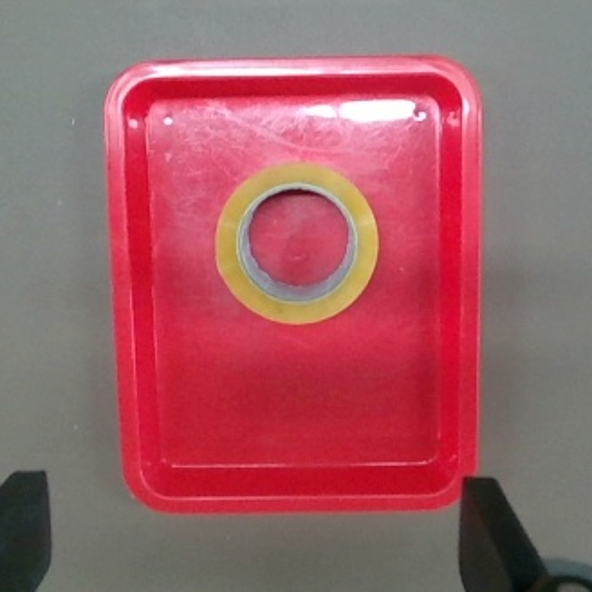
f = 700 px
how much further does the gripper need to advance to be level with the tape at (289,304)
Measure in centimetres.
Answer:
around 31.7 centimetres
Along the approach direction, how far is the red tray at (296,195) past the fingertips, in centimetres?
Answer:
around 36.8 centimetres
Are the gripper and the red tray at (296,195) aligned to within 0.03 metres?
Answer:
nope
